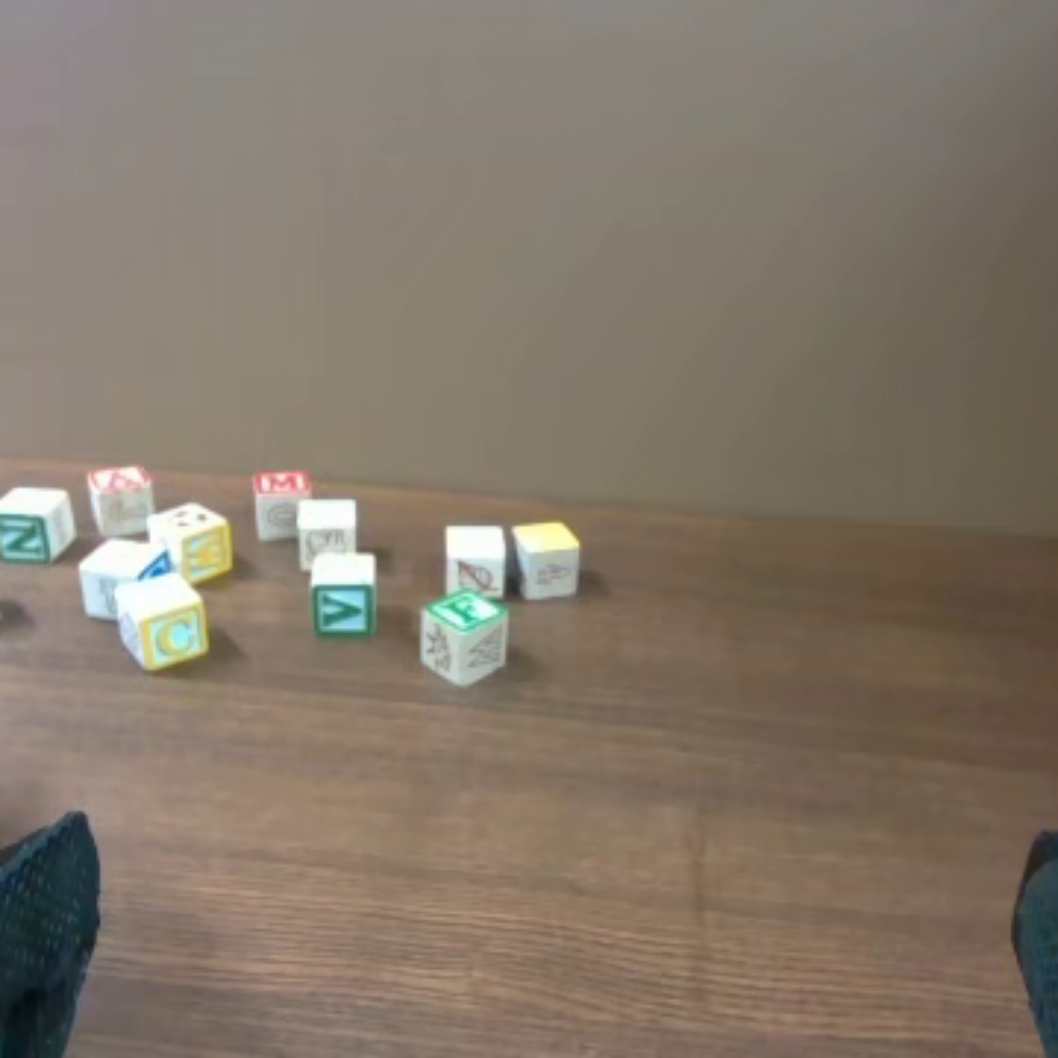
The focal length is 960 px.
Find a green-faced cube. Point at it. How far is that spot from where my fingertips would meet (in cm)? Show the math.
Where the fingertips would meet: at (555, 877), depth ≈ 9.5 cm
Green-faced cube: at (342, 571), depth ≈ 47.0 cm
Ahead = object depth - fingertip depth = 47.0 - 9.5 = 37.5 cm
Right of the fingertips ≈ -10.6 cm
Down from the fingertips ≈ -1.3 cm
Distance = √(ahead² + right² + down²) = √(37.5² + (-10.6)² + (-1.3)²) = 39.0 cm
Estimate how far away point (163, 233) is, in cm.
57.4
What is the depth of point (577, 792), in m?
0.380
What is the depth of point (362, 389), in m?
0.614
